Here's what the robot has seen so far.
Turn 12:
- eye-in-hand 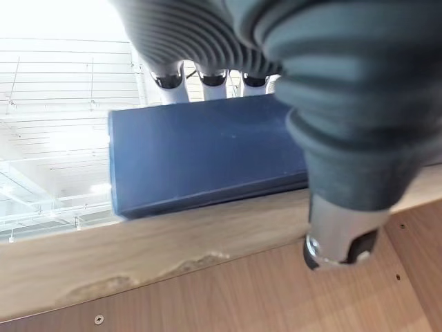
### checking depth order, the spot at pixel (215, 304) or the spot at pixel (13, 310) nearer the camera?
The spot at pixel (13, 310) is nearer the lens.

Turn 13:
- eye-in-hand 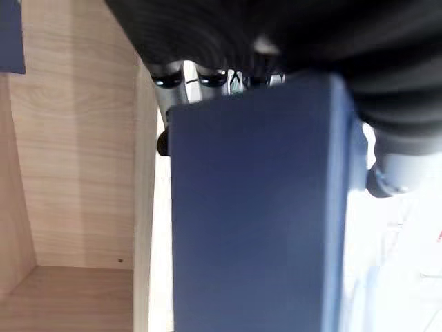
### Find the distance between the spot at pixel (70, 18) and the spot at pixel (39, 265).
Estimated: 479 mm.

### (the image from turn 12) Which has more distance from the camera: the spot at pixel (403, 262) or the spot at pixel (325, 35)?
The spot at pixel (403, 262) is further away.

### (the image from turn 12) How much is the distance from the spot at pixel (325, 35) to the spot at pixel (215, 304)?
approx 301 mm

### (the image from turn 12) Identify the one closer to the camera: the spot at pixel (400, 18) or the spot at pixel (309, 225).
The spot at pixel (400, 18).

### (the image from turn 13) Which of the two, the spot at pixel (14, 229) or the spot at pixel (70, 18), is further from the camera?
The spot at pixel (14, 229), it's more distant.

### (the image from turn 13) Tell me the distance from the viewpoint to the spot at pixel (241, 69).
I'd say 71 mm.

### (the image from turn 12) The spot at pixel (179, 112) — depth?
Somewhere near 108 mm.

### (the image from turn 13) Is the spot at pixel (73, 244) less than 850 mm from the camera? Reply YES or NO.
YES

